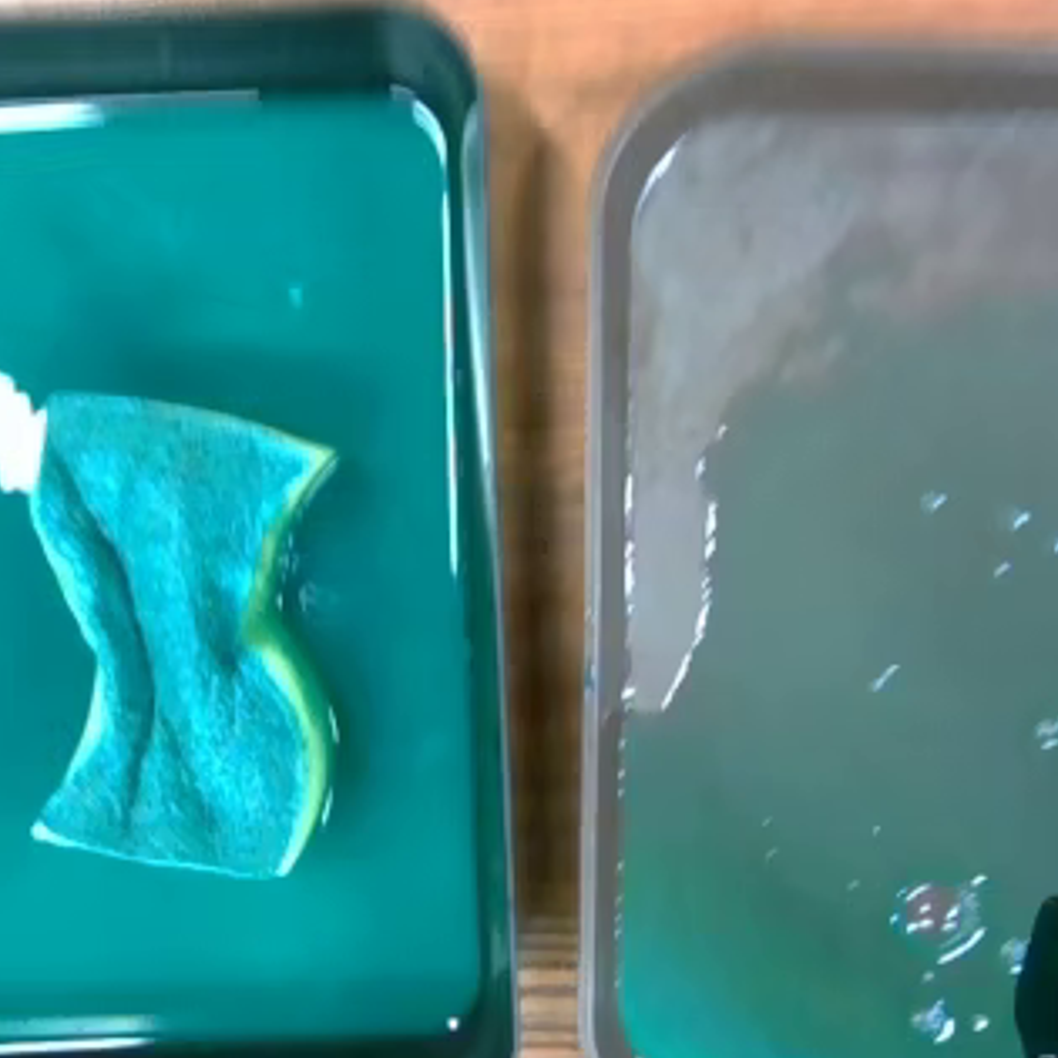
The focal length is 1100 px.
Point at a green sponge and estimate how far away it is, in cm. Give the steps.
Location: (176, 485)
Opposite edges: (178, 864), (183, 407)
Size in the image = √((183 - 178)² + (864 - 407)²) = 457 px
Physical size ≈ 11.0 cm
Depth = focal length × physical size / size in the image = 1100 × 11.0 / 457 = 26.5 cm
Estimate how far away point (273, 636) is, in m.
0.271
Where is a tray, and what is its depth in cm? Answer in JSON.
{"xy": [183, 1005], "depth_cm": 29.6}
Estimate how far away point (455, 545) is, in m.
0.291
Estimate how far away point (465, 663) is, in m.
0.292
